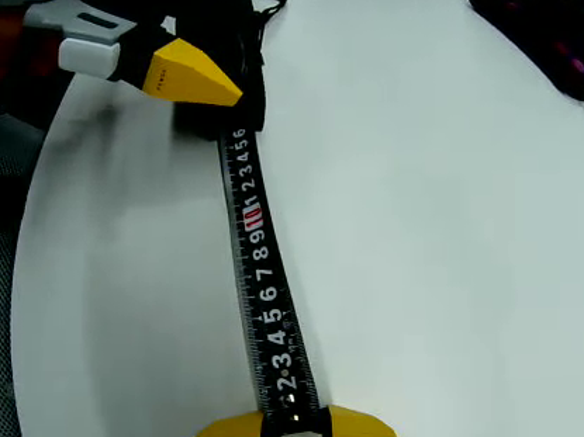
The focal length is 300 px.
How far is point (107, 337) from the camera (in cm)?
13.7
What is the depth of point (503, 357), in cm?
12.8
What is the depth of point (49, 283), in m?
0.148
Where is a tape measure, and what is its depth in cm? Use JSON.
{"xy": [282, 371], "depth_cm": 11.4}
